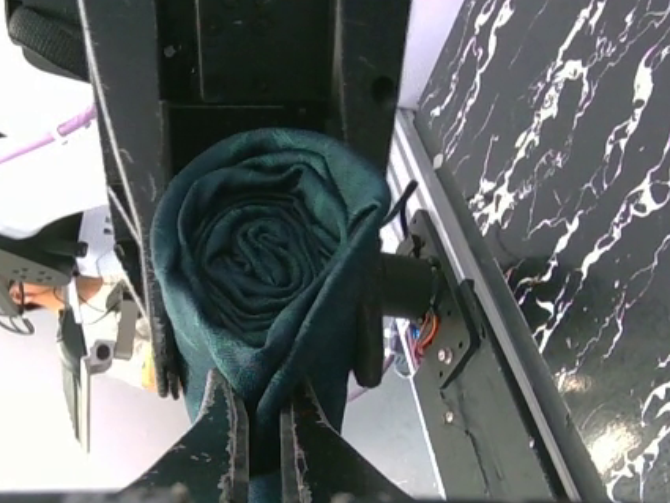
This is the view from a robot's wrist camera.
Need to know the nearer one: the point at x=368, y=5 or the point at x=445, y=415. Return JSON.
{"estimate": "point at x=368, y=5"}
Need to know the nearer one: the point at x=8, y=413 or the point at x=626, y=87. Return JSON.
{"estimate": "point at x=626, y=87"}
Need to know the nearer one: the point at x=218, y=232 or the point at x=26, y=78. Return JSON.
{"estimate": "point at x=218, y=232"}
How far from the camera would you say the point at x=256, y=399 is? [inches] Return JSON.
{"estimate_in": 5}
Now find how far the point at x=256, y=399 is from the point at x=218, y=232. [inches] Return JSON.
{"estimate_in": 2}
